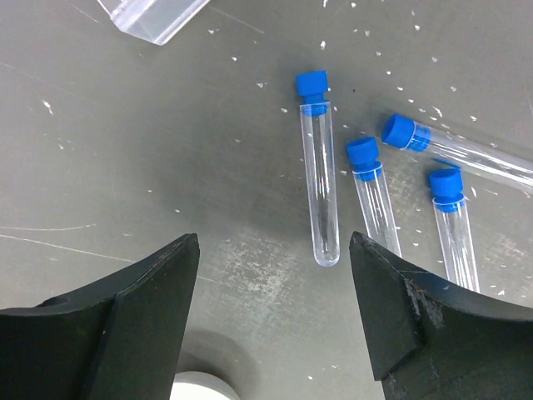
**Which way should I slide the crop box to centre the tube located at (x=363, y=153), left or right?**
Right

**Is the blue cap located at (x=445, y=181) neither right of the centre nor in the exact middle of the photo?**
No

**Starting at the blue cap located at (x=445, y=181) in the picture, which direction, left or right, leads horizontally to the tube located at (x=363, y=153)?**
Left

